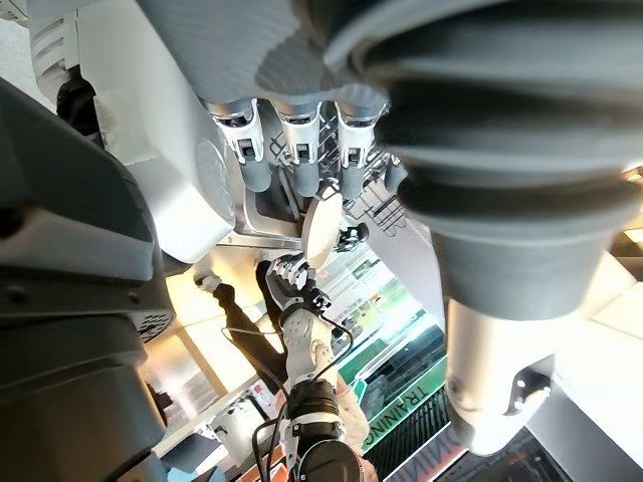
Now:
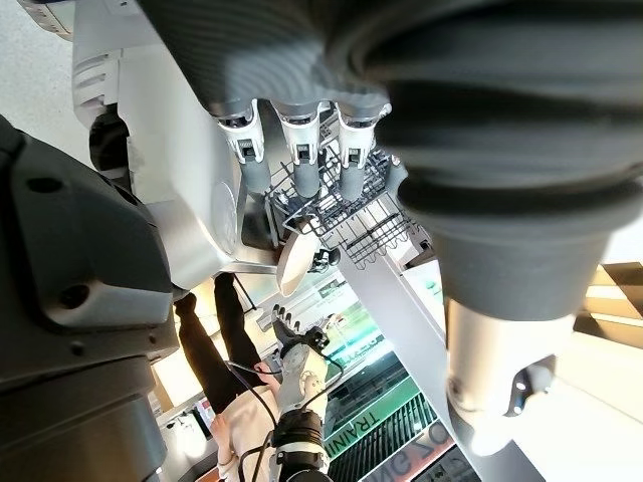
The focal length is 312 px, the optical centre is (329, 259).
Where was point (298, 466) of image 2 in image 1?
[317, 437]
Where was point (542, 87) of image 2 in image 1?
on the gripper
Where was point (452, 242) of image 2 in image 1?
on the gripper
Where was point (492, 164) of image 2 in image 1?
on the gripper
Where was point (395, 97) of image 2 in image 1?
on the gripper
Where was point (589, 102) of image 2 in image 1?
on the gripper
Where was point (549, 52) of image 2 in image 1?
on the gripper
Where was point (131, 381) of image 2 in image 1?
on the gripper
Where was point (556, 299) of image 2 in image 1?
on the gripper
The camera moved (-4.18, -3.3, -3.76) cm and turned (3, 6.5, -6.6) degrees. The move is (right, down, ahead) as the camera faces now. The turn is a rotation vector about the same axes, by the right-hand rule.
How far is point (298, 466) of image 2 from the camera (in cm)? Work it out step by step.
In image 1: (317, 437)
Lens distortion: small
With the camera's turn undone = (317, 437) rotated by (-3, -6.5, 6.6) degrees = (258, 457)
Disparity in x = 258 − 298 = -40 px
Pixels from centre = 258 − 329 = -71 px
Depth = (focal length × move right − pixels from centre × move ahead) / disparity = (312 × (-4.18) − (-71) × (-3.76)) / (-40) = (-1304.16 − 266.96) / (-40) = -1571.12 / (-40) = 39.3 cm
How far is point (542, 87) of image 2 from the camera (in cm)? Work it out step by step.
In image 1: it moves with the camera, so can't triangulate
Depth by eye ≈ 4.6 cm
